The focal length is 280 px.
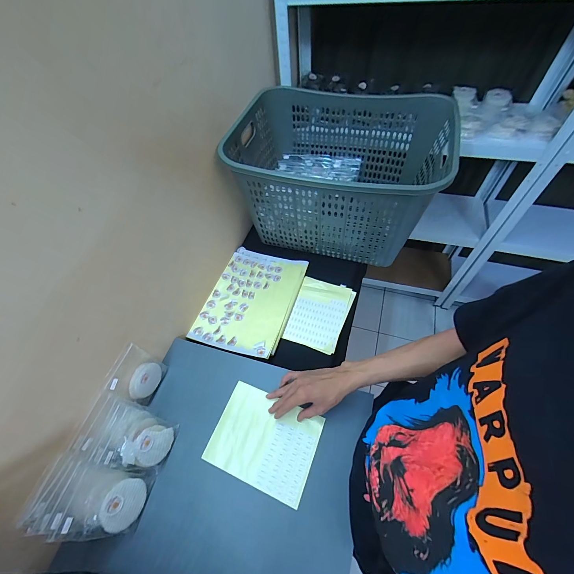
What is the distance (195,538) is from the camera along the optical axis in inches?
19.86

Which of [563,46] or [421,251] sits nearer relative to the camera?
[563,46]

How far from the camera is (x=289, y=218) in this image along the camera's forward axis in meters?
0.798

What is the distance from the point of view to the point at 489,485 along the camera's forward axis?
0.756ft

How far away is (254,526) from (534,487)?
20.31 inches

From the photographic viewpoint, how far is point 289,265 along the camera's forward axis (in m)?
0.908

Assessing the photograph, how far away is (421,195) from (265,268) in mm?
498

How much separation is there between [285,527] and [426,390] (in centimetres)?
39.4

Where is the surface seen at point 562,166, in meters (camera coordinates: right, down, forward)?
(0.897, -0.392, 0.907)

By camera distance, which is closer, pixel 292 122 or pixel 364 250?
pixel 364 250

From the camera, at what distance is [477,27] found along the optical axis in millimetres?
801

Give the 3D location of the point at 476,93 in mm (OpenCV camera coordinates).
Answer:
(703, -716, 1035)

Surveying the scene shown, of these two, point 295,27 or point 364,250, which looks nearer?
point 364,250

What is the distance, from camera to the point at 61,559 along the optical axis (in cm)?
45.9

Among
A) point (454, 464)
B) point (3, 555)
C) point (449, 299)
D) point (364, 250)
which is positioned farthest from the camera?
point (449, 299)

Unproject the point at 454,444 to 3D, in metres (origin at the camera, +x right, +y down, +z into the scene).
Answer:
(0.182, 0.171, 0.302)

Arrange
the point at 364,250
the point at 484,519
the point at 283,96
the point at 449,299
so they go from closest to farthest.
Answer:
the point at 484,519, the point at 364,250, the point at 283,96, the point at 449,299

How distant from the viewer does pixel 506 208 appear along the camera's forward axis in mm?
1096

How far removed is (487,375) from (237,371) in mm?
506

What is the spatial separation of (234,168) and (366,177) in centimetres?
57.2

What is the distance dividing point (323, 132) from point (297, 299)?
619mm

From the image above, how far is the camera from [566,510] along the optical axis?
7.18 inches

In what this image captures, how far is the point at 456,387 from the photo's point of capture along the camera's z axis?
13.08 inches
